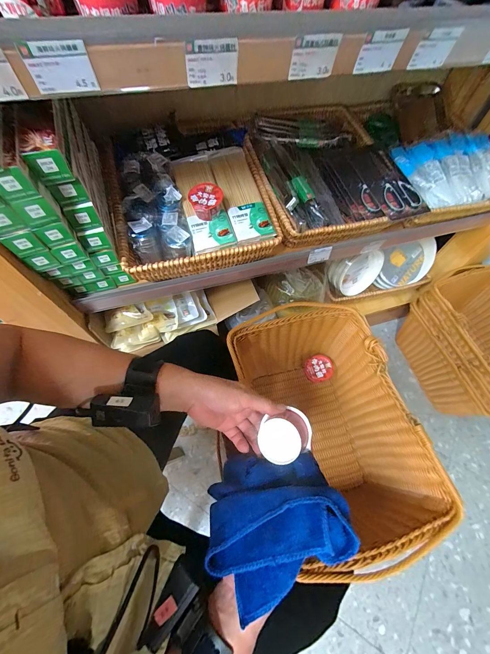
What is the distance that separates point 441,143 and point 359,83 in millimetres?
313

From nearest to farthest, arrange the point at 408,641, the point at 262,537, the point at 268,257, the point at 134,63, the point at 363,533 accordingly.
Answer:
the point at 262,537 → the point at 134,63 → the point at 363,533 → the point at 268,257 → the point at 408,641

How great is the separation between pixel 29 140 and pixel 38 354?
0.879 ft

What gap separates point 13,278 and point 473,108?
125.8cm

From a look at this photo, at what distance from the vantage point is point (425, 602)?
78.6 cm

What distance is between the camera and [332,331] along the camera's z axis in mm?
706

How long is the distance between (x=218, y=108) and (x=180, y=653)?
3.209 ft

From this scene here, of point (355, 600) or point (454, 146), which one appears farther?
point (355, 600)

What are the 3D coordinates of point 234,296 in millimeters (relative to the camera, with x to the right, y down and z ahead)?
(-32, -94, 804)

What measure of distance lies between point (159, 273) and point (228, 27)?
14.60 inches

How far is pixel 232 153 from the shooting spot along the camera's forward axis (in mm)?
651

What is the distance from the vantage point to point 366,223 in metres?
0.611

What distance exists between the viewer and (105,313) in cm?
69.4

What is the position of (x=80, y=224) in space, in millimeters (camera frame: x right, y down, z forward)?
(-265, -165, 423)

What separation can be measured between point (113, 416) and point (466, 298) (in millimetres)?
1330

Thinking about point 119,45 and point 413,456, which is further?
point 413,456

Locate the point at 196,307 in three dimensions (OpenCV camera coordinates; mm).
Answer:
(-137, -54, 740)

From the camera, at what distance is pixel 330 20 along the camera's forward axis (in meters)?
0.308

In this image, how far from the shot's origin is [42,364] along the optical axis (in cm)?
28.0

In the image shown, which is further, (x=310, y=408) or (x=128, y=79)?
(x=310, y=408)

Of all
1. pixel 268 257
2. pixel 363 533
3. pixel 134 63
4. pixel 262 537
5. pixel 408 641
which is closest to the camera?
pixel 262 537

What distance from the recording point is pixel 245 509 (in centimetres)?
28.2

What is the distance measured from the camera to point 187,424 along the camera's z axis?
3.183 feet
